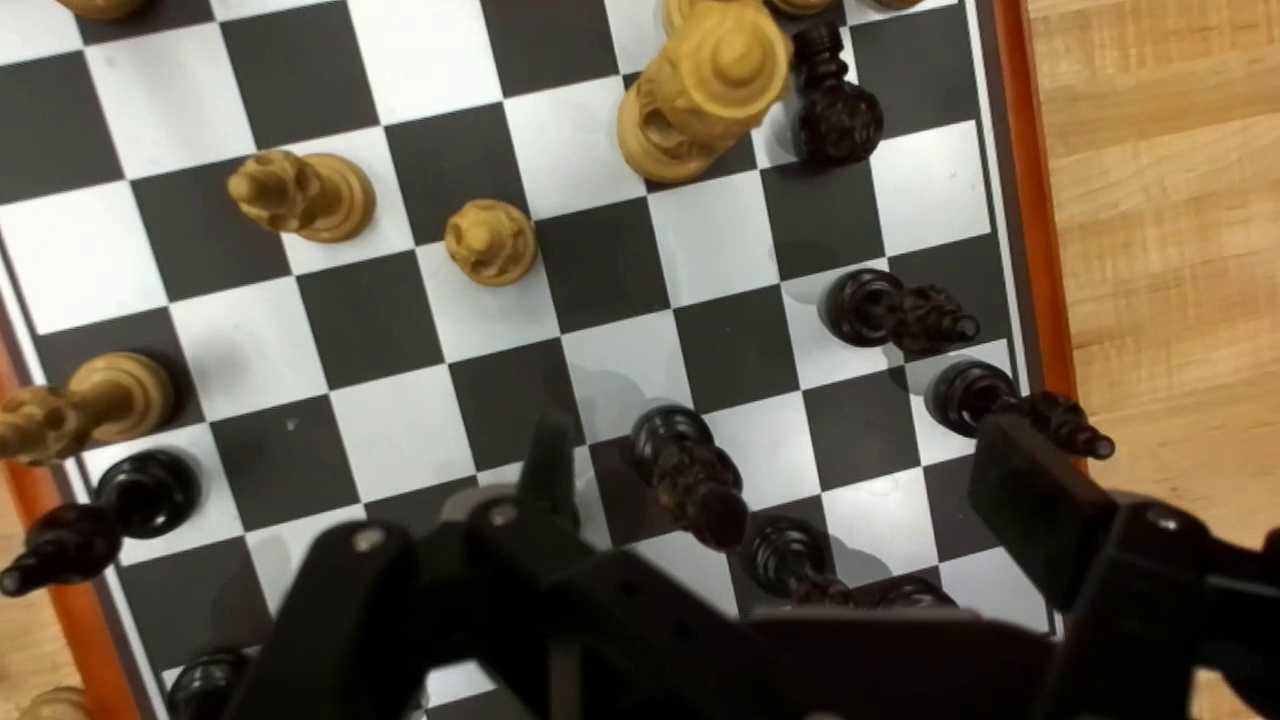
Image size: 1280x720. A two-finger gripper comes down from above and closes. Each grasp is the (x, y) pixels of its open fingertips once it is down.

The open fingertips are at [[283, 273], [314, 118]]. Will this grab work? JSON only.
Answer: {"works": true}

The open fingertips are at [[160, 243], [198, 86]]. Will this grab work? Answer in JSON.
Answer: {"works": false, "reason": "misses"}

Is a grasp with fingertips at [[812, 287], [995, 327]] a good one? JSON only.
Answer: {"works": true}

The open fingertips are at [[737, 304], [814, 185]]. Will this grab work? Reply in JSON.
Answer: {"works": false, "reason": "misses"}

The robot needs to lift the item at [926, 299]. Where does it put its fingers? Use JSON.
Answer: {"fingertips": [[867, 372], [948, 260]]}

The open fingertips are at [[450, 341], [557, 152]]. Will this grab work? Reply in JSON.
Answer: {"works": true}

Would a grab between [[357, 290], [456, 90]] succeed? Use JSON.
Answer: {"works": false, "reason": "misses"}

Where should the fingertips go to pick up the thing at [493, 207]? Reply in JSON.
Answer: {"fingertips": [[467, 309], [513, 169]]}

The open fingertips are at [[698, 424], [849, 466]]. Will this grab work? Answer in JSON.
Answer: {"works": false, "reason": "slips"}

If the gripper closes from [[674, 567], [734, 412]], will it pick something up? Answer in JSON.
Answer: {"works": true}

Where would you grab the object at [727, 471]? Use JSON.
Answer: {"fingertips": [[658, 380], [731, 581]]}

